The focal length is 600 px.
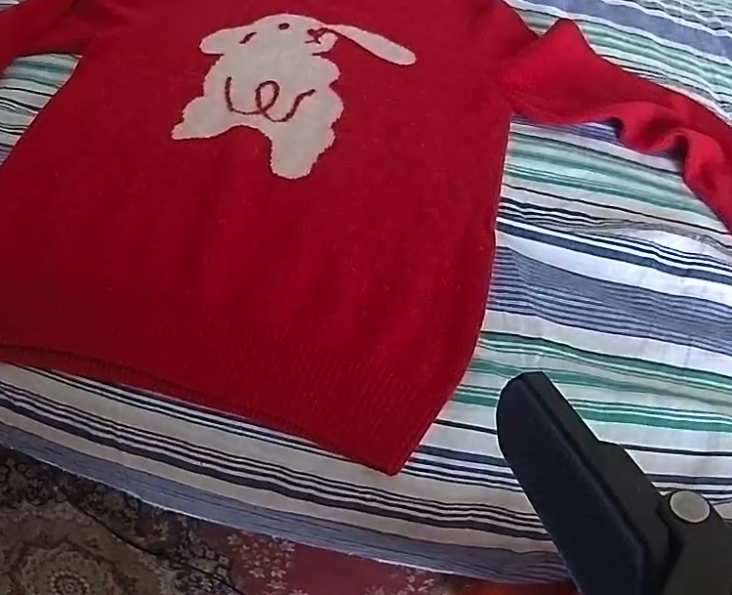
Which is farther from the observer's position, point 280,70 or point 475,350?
point 280,70

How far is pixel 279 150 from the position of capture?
39.8cm

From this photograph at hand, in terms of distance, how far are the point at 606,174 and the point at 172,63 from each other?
362 millimetres

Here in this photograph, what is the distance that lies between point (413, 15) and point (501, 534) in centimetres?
44.9

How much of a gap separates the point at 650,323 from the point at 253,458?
0.253 metres

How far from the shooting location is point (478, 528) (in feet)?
0.984

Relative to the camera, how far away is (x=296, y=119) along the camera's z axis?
423mm

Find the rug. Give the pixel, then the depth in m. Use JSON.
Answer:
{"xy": [75, 588], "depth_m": 0.629}

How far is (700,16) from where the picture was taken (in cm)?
62.0

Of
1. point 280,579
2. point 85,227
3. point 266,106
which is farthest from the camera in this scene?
point 280,579

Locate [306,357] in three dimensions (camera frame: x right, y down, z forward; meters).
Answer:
(-0.031, 0.032, 0.316)

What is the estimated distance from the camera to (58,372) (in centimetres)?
30.3

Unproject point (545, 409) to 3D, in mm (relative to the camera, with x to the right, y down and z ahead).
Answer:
(34, 22, 110)

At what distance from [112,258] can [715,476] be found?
1.253ft

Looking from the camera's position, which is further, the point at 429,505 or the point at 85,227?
the point at 85,227

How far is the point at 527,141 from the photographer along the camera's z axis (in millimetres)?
444

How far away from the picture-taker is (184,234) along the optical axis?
0.348 metres

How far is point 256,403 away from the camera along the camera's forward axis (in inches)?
11.88
